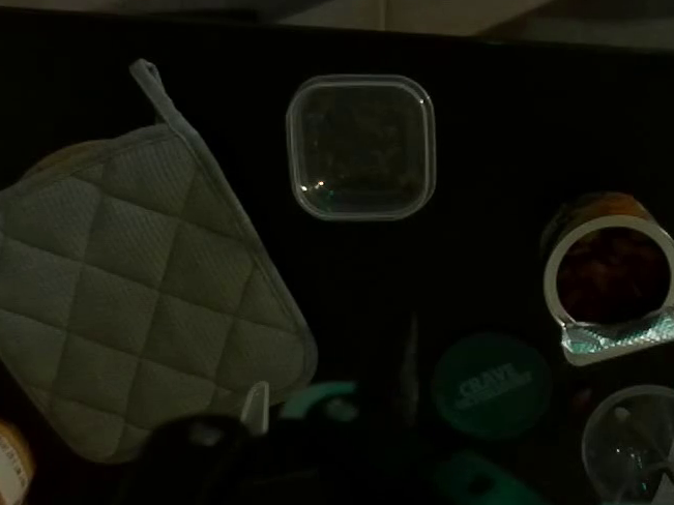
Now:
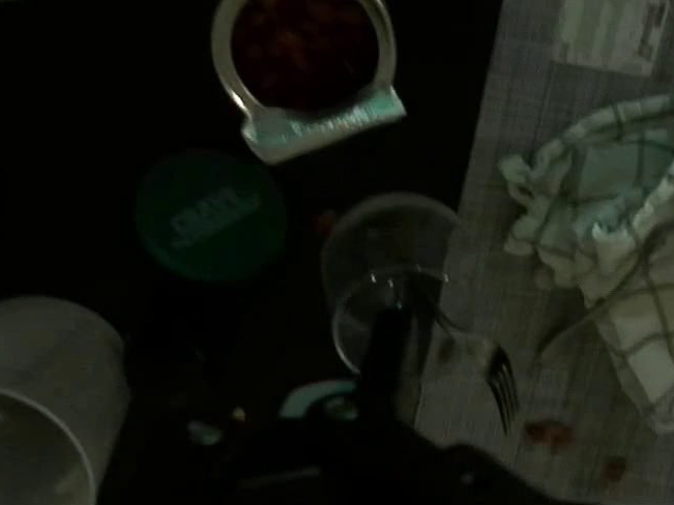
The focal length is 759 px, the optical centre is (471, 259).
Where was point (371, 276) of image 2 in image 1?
[617, 449]
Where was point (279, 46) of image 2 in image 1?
[588, 272]
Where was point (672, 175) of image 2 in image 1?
out of view
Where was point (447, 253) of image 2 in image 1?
out of view
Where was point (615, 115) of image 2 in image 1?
out of view
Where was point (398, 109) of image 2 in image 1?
out of view
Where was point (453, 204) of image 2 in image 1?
out of view
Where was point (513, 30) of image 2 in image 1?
out of view
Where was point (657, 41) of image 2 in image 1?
out of view
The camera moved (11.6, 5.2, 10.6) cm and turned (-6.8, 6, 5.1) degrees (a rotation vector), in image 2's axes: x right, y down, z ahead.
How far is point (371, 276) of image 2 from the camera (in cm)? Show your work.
Match in image 1: (617, 449)
Lens distortion: small
With the camera's turn undone = (617, 449) rotated by (6.8, -6, -5.1) degrees = (545, 344)
Shift in x = 545 - 371 = 174 px
Pixels from centre = 545 - 471 = 74 px
Depth = (focal length * move right - pixels from centre * move ahead) / shift = (759 * 11.6 - 74 * 10.6) / 174 = (8804.4 - 784.4) / 174 = 8020 / 174 = 46.1 cm
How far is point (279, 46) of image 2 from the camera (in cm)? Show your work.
Match in image 1: (588, 272)
Lens distortion: small
With the camera's turn undone = (588, 272) rotated by (6.8, -6, -5.1) degrees = (505, 175)
Shift in x = 505 - 279 = 226 px
Pixels from centre = 505 - 471 = 34 px
Depth = (focal length * move right - pixels from centre * move ahead) / shift = (759 * 11.6 - 34 * 10.6) / 226 = (8804.4 - 360.4) / 226 = 8444 / 226 = 37.4 cm
